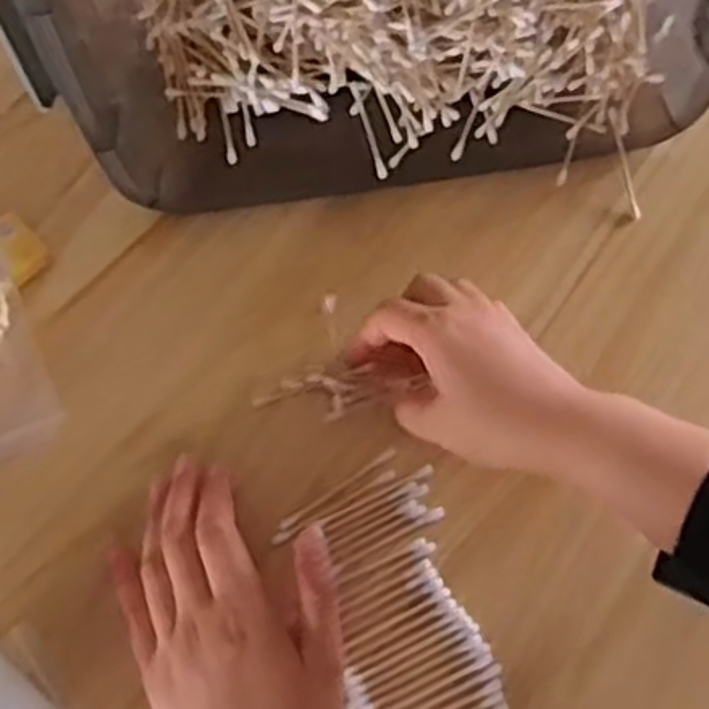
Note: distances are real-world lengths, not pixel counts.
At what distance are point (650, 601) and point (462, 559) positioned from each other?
9.5 cm

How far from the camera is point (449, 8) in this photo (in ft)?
1.86

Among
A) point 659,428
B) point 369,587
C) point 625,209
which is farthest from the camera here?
point 625,209

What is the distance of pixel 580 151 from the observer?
23.14 inches

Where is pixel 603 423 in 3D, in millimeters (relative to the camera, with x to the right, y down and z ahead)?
(109, 28, 430)

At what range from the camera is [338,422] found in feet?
1.82

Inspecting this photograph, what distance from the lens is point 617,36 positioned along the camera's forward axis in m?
0.57

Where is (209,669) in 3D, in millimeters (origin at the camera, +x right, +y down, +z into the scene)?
(-65, 139, 486)

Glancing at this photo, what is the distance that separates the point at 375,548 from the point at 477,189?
0.22 meters

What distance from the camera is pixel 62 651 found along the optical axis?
1.750ft

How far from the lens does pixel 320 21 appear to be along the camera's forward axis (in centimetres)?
57.0

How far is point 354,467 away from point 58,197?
252mm

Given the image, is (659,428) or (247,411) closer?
(659,428)

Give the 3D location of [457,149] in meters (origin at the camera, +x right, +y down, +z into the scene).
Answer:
(0.065, -0.129, 0.592)

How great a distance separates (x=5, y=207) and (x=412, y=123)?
10.12 inches

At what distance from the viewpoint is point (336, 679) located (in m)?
0.48

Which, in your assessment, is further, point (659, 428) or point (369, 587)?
point (369, 587)

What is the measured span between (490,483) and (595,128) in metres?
0.23

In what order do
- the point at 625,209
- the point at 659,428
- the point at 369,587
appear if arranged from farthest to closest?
the point at 625,209
the point at 369,587
the point at 659,428

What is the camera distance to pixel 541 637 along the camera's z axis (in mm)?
512

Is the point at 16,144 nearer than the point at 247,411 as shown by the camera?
No

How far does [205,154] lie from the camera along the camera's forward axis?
1.967 feet

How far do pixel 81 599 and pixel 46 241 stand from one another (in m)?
0.21
